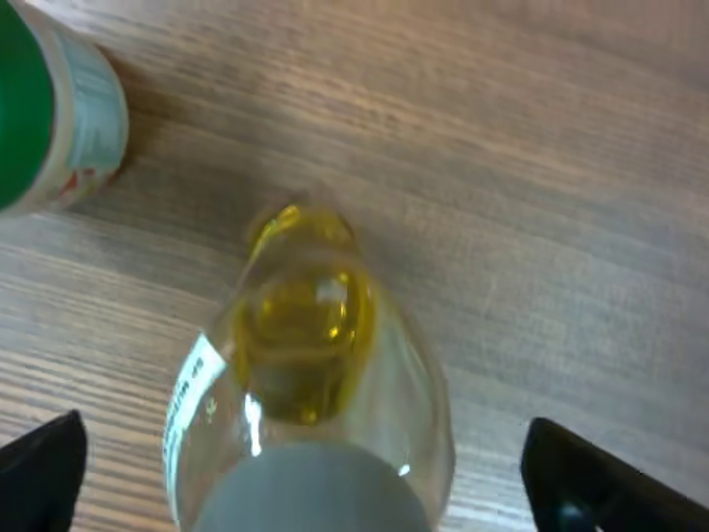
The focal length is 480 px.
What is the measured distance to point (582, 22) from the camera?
0.609 feet

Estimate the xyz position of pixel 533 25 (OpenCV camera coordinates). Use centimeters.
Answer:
(6.6, -8.9, 18.4)

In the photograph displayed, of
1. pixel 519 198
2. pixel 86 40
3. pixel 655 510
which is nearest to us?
pixel 655 510

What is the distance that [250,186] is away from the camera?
18.5 centimetres

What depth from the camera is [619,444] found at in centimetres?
22.9

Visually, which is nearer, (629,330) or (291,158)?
(291,158)

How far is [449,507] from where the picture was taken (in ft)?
0.748

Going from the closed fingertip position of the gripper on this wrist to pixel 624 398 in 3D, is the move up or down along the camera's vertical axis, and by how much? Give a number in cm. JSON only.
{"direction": "down", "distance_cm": 2.4}

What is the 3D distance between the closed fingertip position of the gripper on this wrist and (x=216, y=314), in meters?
0.112

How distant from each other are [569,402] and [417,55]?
0.161 metres

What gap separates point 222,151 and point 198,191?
1.8 cm

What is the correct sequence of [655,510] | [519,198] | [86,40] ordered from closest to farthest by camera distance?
[655,510]
[86,40]
[519,198]

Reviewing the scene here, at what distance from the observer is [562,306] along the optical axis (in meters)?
0.210

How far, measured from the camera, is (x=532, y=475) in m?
0.096

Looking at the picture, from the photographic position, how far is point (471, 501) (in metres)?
0.228

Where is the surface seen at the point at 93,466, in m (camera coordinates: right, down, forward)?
(-0.118, 0.091, 0.204)

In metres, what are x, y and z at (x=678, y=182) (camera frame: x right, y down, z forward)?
(0.128, -0.033, 0.203)

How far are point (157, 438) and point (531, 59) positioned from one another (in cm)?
21.8

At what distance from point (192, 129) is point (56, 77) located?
6.3cm

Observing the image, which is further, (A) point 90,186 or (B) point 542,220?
(B) point 542,220

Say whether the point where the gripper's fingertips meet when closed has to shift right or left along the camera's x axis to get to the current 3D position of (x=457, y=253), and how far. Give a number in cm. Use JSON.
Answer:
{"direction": "right", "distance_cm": 5.1}

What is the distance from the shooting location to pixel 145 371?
19.7cm

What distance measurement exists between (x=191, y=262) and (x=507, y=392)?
14.7cm

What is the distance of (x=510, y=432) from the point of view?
22.2 cm

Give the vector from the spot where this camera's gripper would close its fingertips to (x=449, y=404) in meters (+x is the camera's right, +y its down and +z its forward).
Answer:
(0.051, 0.026, 0.121)

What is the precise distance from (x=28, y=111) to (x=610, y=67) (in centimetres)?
19.7

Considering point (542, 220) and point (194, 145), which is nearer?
point (194, 145)
